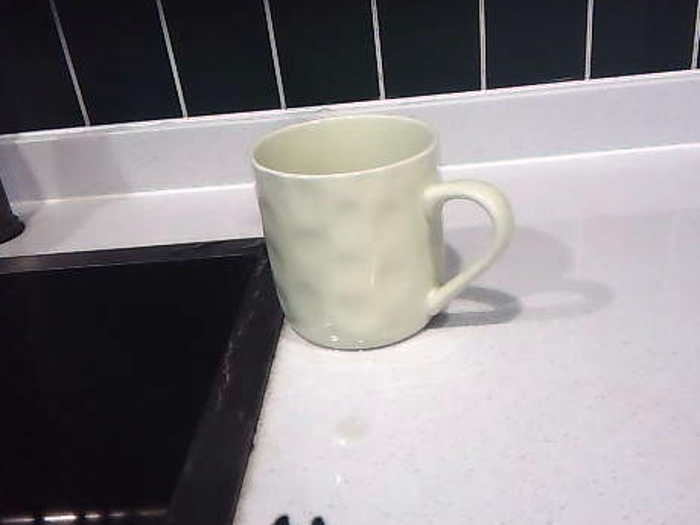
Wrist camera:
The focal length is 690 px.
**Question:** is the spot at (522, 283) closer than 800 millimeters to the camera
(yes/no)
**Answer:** Yes

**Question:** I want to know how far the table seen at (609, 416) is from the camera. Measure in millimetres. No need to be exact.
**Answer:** 271 millimeters

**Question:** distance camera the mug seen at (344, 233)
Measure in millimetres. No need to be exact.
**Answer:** 298 millimeters

